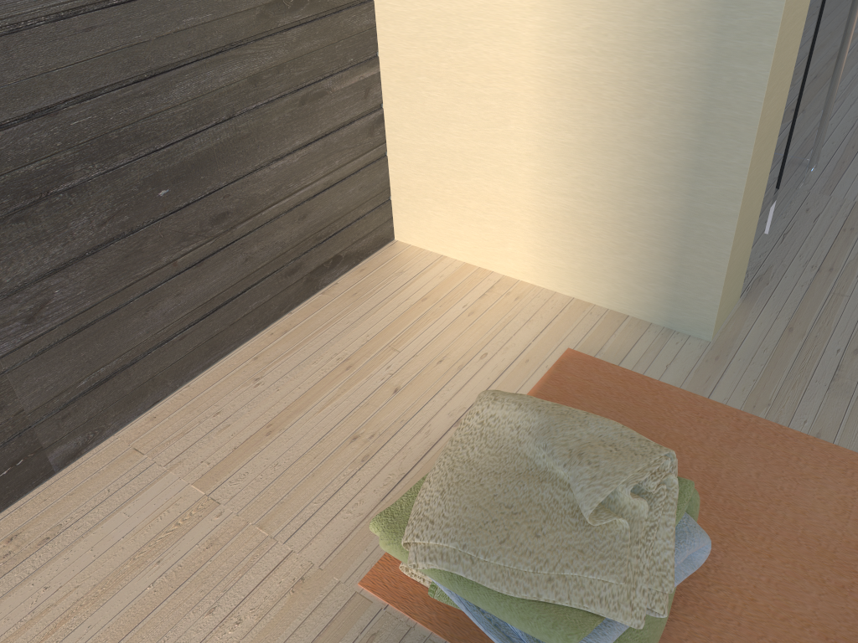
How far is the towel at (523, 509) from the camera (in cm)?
110.9
